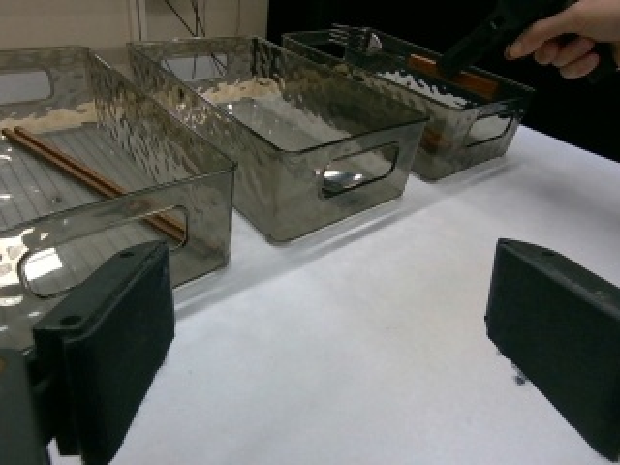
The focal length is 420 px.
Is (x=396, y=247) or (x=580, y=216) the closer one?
(x=396, y=247)

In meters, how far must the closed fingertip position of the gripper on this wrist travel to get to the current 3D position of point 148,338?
0.052

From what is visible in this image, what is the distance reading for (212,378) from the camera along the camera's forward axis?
0.214 meters

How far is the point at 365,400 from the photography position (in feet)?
0.716

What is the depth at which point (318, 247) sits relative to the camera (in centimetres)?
31.5

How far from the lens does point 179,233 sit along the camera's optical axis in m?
0.296

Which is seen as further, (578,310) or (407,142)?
(407,142)

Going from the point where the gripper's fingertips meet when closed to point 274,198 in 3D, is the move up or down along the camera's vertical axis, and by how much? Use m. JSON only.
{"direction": "up", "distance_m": 0.030}

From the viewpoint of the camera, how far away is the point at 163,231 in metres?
0.298

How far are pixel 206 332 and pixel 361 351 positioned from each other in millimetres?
89

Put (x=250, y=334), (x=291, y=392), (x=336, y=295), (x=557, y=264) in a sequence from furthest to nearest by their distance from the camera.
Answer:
(x=336, y=295), (x=250, y=334), (x=291, y=392), (x=557, y=264)

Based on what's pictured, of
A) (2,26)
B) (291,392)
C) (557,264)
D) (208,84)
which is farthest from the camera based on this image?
(2,26)

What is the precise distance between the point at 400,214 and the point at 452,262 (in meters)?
0.066

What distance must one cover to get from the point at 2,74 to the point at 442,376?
0.418 m

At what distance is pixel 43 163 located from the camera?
13.78 inches

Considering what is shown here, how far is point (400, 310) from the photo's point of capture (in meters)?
0.274

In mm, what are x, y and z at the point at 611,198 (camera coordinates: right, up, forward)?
(318, 36, 450)

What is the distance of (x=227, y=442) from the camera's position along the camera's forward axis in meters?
0.190

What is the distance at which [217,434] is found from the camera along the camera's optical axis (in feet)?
0.631

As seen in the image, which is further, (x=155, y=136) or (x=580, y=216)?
(x=580, y=216)

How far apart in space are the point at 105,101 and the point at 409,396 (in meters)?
0.355

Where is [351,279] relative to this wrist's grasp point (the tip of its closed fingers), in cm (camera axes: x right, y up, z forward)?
(2.2, -2.5, 17.7)

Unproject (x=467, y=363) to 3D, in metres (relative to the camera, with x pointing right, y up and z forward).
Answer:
(0.092, -0.076, 0.247)

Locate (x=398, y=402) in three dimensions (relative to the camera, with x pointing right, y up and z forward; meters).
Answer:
(0.046, -0.088, 0.220)

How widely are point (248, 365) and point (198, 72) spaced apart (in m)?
0.365

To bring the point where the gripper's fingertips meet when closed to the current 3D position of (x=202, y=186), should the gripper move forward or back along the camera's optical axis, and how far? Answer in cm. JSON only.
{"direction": "forward", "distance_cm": 11.6}

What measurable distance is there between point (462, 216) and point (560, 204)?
0.403 feet
